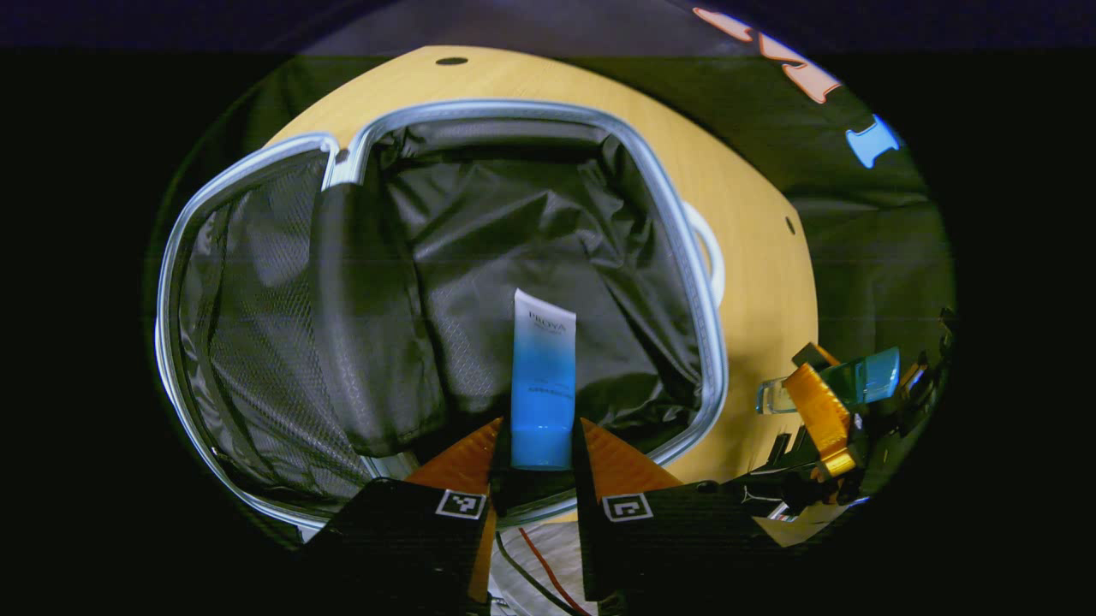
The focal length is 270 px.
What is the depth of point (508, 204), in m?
0.195
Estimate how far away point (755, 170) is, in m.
0.447
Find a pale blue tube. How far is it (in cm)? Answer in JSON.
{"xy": [542, 394], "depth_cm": 13.8}
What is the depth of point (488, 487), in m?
0.074
